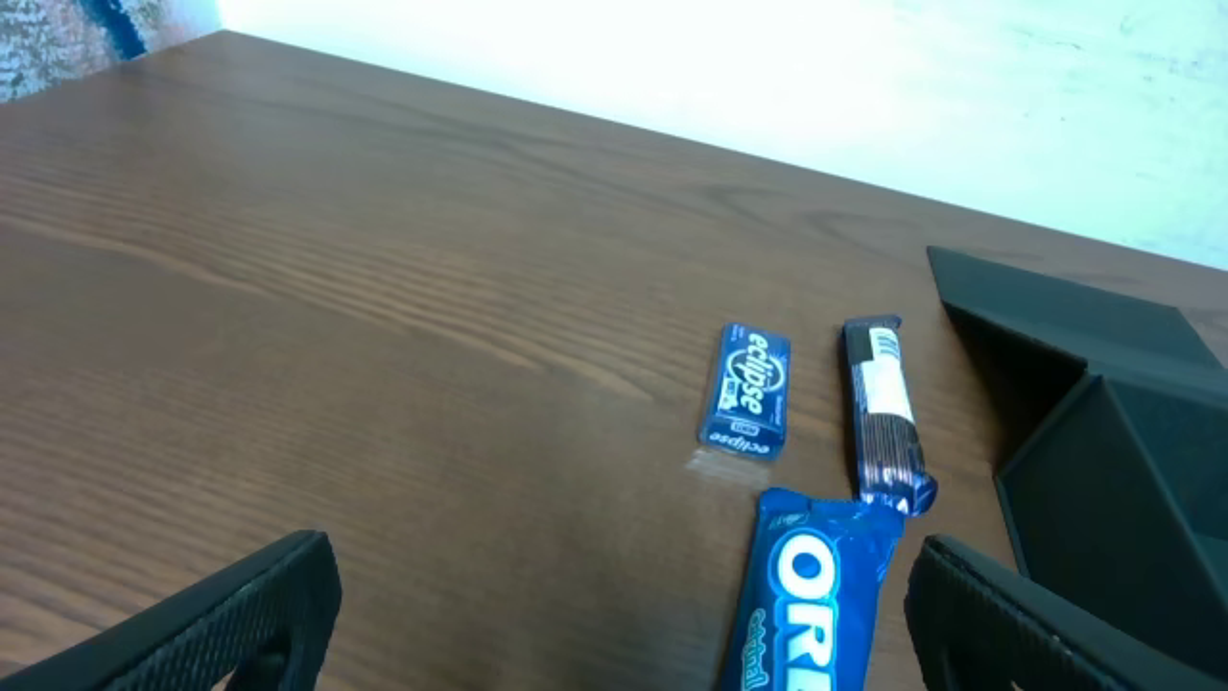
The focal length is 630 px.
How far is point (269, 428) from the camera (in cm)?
27.8
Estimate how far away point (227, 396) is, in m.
0.287
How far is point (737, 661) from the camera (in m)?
0.212
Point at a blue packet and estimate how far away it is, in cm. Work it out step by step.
Pixel: (826, 540)
Edges: (744, 584), (875, 613)
Size in pixels = √((875 − 744)² + (613 − 584)²) = 134 px
Physical size ≈ 4.6 cm
Depth = focal length × physical size / size in pixels = 630 × 4.6 / 134 = 21.6 cm
